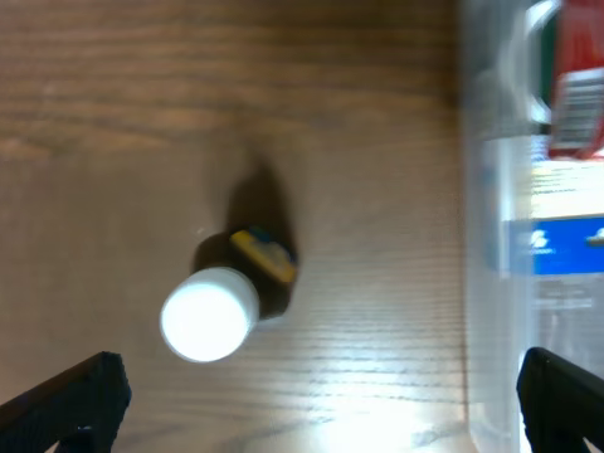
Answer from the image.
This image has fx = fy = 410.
The left/right displacement of the white cap relative to the tool tip is 3.4 centimeters left.
